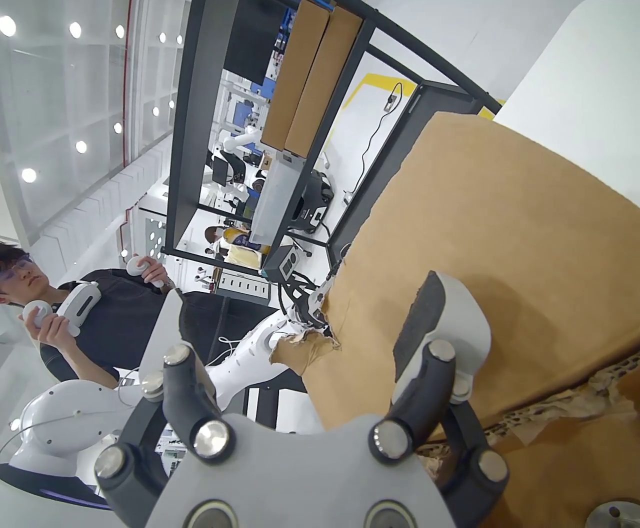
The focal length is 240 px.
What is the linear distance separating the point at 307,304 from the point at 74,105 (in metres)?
5.700

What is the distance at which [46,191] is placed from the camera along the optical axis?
11.774 ft

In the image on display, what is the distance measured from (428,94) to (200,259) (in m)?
0.949

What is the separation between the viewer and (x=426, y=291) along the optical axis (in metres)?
0.096

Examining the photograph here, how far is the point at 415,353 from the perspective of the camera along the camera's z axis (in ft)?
0.263

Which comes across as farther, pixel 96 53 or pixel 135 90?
pixel 135 90

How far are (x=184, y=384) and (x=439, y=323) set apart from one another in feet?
0.265

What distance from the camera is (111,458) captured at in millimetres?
59

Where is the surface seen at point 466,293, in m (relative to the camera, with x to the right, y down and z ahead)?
(0.056, 0.011, 0.087)

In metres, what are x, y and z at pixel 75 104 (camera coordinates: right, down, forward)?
(-3.891, -2.639, 3.603)

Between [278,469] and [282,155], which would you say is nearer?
[278,469]

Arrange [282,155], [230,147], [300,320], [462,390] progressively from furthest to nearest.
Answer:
[230,147] > [282,155] > [300,320] > [462,390]

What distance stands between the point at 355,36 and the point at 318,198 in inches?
55.83

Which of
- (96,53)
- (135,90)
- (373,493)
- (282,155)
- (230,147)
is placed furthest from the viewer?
(135,90)

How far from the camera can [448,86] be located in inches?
27.53

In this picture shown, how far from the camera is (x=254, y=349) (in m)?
0.527

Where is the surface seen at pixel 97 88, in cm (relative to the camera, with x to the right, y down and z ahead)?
(-381.4, -313.4, 391.9)

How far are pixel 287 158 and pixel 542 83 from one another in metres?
0.547

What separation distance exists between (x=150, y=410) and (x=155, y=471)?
17 mm

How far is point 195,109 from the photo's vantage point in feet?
1.891

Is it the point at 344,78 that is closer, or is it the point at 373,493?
the point at 373,493

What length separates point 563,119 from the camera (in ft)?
0.771

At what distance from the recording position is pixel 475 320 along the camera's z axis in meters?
0.079
